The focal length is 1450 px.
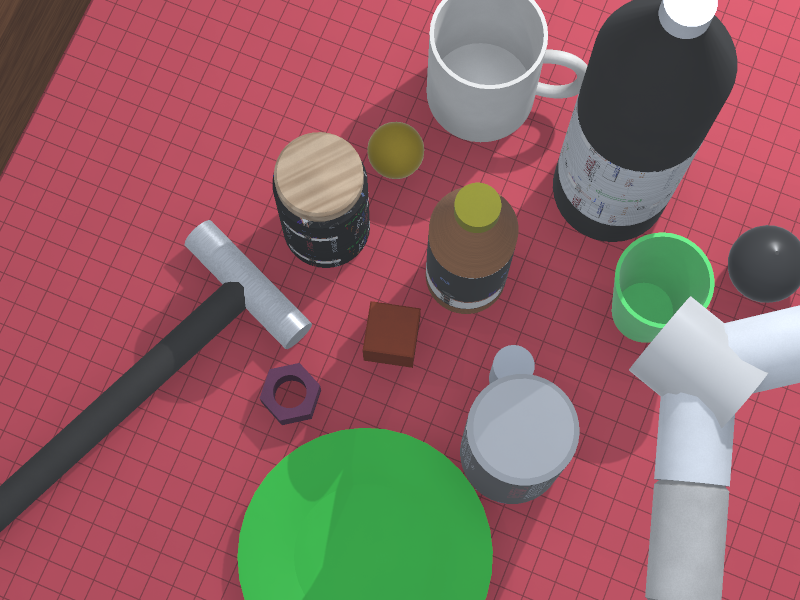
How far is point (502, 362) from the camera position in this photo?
3.356ft

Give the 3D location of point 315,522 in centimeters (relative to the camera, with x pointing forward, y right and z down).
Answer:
(103.7, -6.0, 15.9)

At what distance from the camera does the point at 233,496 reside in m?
1.045

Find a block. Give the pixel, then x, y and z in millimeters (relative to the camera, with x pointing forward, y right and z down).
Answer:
[391,334], at (1039, -6, 25)

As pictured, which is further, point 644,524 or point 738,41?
point 738,41

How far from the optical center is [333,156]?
98.1cm

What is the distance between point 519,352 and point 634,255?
10.6cm

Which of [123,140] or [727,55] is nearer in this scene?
[727,55]

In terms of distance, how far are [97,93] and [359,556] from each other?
410 mm

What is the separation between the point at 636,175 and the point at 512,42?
0.209 metres

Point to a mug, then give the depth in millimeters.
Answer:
(491, 58), 1129 millimeters

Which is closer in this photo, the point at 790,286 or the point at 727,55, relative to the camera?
the point at 727,55

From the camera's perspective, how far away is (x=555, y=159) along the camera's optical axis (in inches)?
43.77

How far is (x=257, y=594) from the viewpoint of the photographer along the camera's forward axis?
3.327 ft

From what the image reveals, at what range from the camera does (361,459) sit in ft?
3.417

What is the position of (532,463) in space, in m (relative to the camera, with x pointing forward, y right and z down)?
(0.942, 0.086, 0.106)

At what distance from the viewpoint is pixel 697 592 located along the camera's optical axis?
0.840 meters

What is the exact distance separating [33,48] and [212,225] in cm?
42.8

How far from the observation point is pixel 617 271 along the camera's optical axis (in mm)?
999
